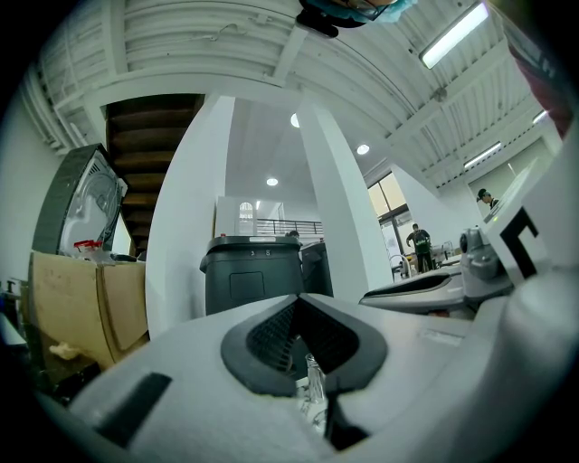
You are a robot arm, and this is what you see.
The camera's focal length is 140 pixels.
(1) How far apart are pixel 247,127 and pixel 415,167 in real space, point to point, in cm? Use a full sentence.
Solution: A straight line from pixel 247,127 to pixel 415,167 would be 444.3 cm long.
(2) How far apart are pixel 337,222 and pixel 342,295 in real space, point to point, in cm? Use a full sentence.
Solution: A straight line from pixel 337,222 to pixel 342,295 would be 37.1 cm long.
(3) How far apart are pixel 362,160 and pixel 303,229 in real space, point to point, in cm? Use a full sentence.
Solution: A straight line from pixel 362,160 to pixel 303,229 would be 368.1 cm long.
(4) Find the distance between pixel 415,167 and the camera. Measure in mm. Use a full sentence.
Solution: Measured from the camera, pixel 415,167 is 2213 mm away.
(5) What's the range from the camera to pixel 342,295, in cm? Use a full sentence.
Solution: Pixel 342,295 lies at roughly 63.0 cm from the camera.
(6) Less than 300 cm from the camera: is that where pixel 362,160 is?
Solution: No
